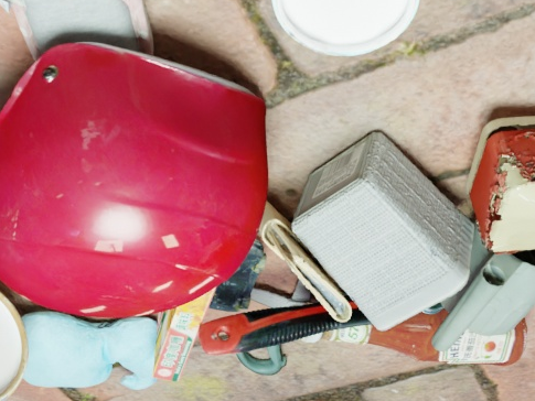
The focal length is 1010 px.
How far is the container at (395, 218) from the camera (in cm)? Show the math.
Opposite edges: (326, 162), (445, 300)
Real size ≈ 14.0 cm
Size in pixels = √((445 − 326)² + (300 − 162)²) = 182 px
Depth = focal length × real size ÷ size in pixels = 1010 × 14.0 ÷ 182 = 77.7 cm
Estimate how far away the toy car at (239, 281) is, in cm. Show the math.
Opposite edges: (256, 240), (229, 312)
Real size ≈ 6.6 cm
Size in pixels = √((256 − 229)² + (312 − 240)²) = 77 px
Depth = focal length × real size ÷ size in pixels = 1010 × 6.6 ÷ 77 = 86.6 cm
